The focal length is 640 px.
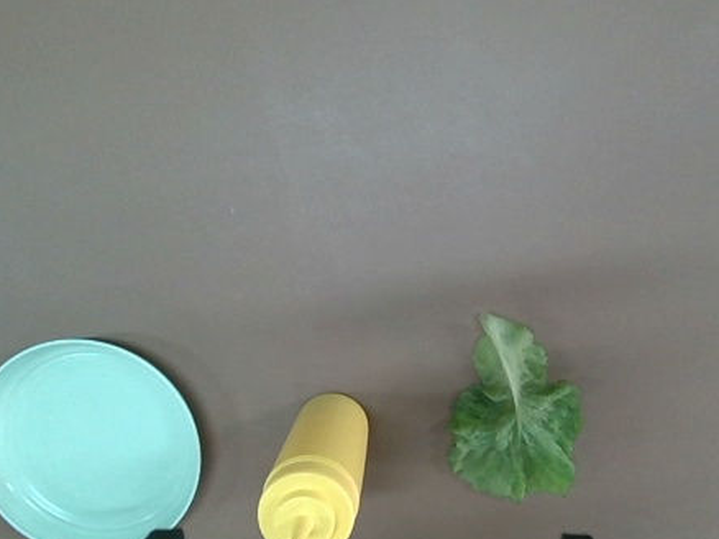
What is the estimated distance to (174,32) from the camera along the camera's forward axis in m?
0.533

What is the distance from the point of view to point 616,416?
53.3 centimetres

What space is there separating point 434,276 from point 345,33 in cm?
20.6

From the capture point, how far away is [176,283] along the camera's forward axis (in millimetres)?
557

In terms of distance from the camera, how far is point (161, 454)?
0.570 metres

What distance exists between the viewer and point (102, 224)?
21.97 inches

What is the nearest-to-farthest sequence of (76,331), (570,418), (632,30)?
(632,30) → (570,418) → (76,331)

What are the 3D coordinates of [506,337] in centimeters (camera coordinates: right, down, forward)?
(12.1, 5.6, 51.1)

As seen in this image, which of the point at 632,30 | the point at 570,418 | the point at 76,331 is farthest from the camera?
the point at 76,331

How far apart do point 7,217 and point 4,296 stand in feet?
0.223

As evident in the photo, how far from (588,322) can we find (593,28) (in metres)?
0.237

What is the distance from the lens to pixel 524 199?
0.520m

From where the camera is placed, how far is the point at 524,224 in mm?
522

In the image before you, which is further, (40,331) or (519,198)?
(40,331)

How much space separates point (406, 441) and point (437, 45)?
1.092 feet

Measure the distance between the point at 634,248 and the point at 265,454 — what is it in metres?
0.367

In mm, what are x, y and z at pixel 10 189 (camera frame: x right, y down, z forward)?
(-289, -65, 563)

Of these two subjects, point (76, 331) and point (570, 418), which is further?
point (76, 331)

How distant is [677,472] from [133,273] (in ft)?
1.665

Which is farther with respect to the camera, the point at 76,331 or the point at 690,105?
the point at 76,331

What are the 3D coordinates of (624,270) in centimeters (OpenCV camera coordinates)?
(22.3, 0.0, 51.7)

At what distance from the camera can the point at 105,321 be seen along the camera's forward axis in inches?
22.35

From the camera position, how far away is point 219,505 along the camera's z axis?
0.578 metres
